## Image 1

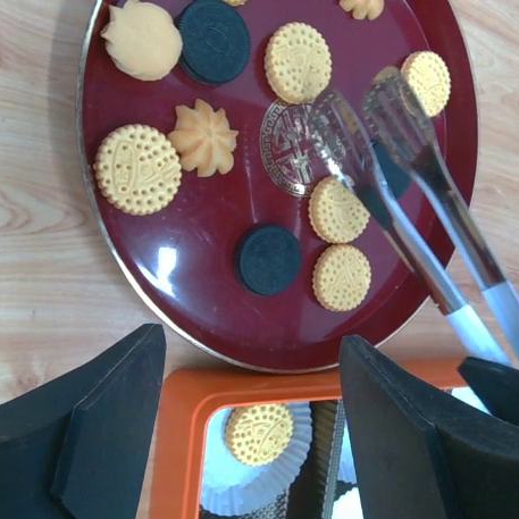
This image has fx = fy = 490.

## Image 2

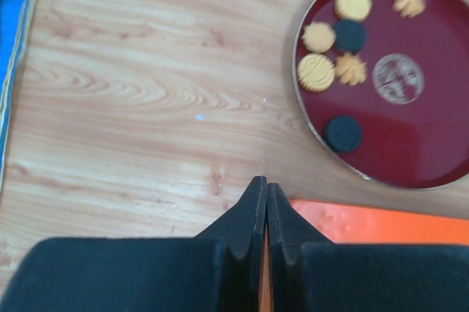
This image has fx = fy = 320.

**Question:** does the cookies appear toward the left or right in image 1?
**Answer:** Left

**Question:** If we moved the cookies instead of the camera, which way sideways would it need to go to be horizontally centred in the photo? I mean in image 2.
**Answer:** Left

